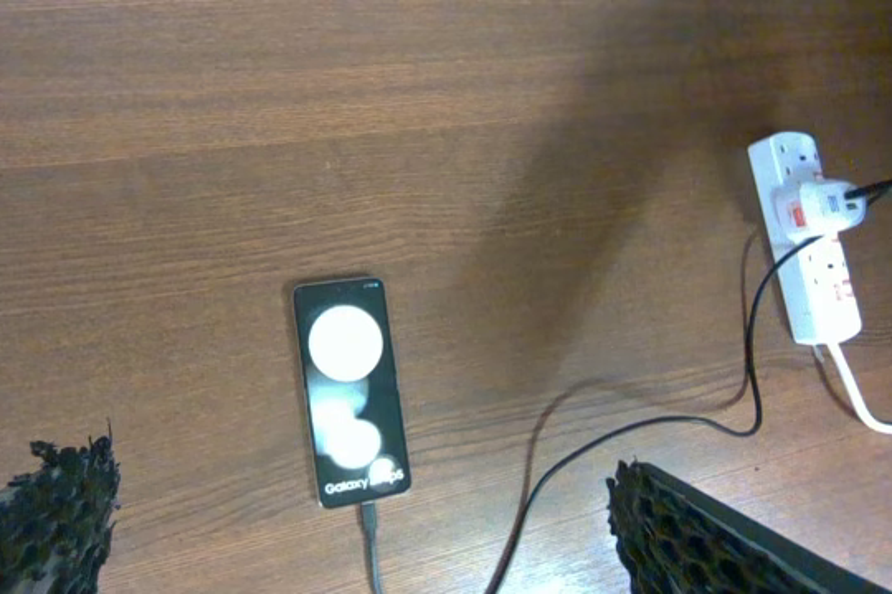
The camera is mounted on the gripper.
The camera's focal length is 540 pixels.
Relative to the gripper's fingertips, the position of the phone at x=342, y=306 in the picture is higher.
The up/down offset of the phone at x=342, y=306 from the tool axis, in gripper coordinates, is 112mm down.
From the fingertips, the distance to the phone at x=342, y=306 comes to 314mm.
